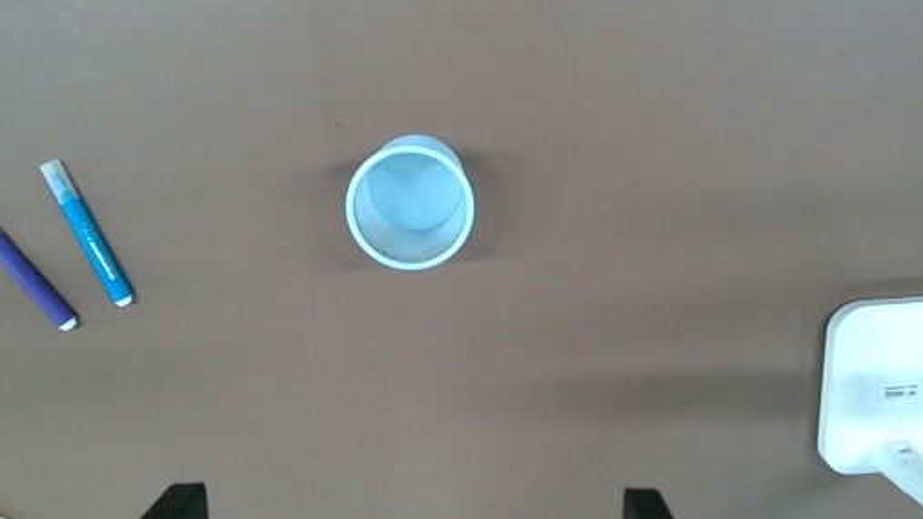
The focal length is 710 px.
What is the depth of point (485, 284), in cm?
61.6
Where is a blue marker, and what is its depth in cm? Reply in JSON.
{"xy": [55, 173], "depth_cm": 57.9}
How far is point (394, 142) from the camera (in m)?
0.551
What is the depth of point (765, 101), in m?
0.577
